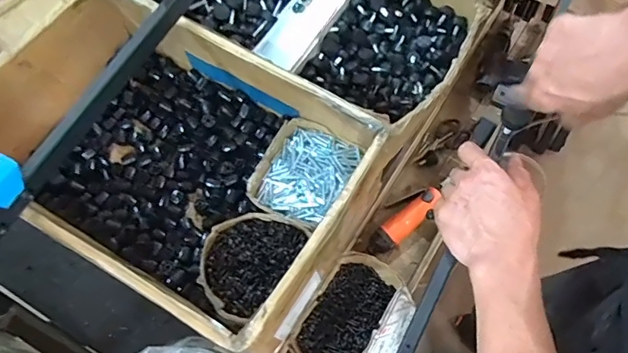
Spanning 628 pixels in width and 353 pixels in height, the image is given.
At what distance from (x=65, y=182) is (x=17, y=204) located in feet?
0.676

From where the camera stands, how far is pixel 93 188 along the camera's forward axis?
767 millimetres

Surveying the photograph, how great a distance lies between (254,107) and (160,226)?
9.59 inches

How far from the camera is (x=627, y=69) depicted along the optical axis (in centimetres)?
36.3

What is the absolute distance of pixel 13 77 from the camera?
71.9 centimetres

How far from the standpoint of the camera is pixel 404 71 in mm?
818

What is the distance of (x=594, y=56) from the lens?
1.234 feet

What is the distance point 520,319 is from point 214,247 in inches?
17.17

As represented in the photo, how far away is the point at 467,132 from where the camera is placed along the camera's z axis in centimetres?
83.6

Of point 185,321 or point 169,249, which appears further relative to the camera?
point 169,249

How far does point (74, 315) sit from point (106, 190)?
7.73 inches

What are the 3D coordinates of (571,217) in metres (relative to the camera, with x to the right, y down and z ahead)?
(0.815, 0.128, 1.371)

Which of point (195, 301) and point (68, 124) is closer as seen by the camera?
point (195, 301)

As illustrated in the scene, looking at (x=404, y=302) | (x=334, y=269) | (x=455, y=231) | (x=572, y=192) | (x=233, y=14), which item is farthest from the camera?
(x=572, y=192)

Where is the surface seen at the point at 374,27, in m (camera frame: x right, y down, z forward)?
(0.113, -0.267, 0.844)

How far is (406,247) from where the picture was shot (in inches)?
30.45

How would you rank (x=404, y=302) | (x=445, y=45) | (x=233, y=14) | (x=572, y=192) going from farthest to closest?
(x=572, y=192), (x=233, y=14), (x=445, y=45), (x=404, y=302)

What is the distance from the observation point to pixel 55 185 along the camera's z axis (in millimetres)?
756

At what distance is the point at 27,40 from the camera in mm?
713

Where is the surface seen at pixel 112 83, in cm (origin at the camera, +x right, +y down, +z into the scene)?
(-33.8, -15.5, 82.9)

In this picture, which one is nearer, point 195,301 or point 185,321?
point 185,321

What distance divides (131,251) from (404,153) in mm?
467

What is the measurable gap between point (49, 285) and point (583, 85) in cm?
77.6
